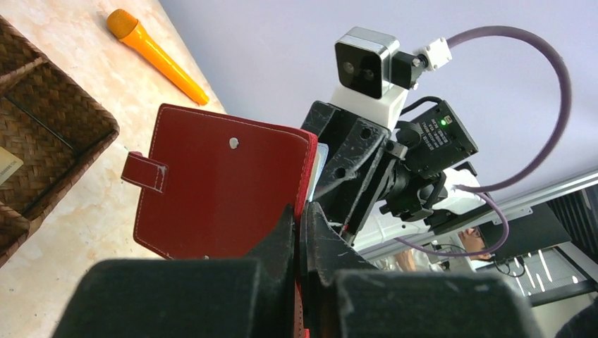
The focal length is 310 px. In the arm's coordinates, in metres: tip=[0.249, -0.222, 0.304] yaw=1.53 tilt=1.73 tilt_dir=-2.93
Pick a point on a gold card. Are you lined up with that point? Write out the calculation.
Gold card: pixel (11, 162)
Going straight down, the gripper lands at: (244, 238)
Gap right in the picture ≈ -0.110 m
Gap up in the picture ≈ 0.145 m
Picture right, in the arm's axes = (cos(yaw), sin(yaw)) = (cos(1.53), sin(1.53)) = (0.041, 0.999)
Picture up, in the arm's axes = (-sin(yaw), cos(yaw)) = (-0.999, 0.041)
Move = gap right · picture right + gap up · picture up = -0.110 · (0.041, 0.999) + 0.145 · (-0.999, 0.041) = (-0.149, -0.104) m
Target = tip + move = (0.249, -0.222) + (-0.149, -0.104) = (0.100, -0.326) m
Length of the move = √((-0.149)² + (-0.104)²) = 0.182 m
Lined up (within 0.02 m)? 0.182 ≥ 0.02, so no
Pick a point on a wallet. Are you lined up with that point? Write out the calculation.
Wallet: pixel (223, 172)
Going straight down, the gripper lands at: (244, 238)
Gap right in the picture ≈ -0.029 m
Gap up in the picture ≈ 0.024 m
Picture right, in the arm's axes = (cos(yaw), sin(yaw)) = (cos(1.53), sin(1.53)) = (0.041, 0.999)
Picture up, in the arm's axes = (-sin(yaw), cos(yaw)) = (-0.999, 0.041)
Move = gap right · picture right + gap up · picture up = -0.029 · (0.041, 0.999) + 0.024 · (-0.999, 0.041) = (-0.025, -0.028) m
Target = tip + move = (0.249, -0.222) + (-0.025, -0.028) = (0.224, -0.250) m
Length of the move = √((-0.025)² + (-0.028)²) = 0.038 m
Lined up (within 0.02 m)? 0.038 ≥ 0.02, so no
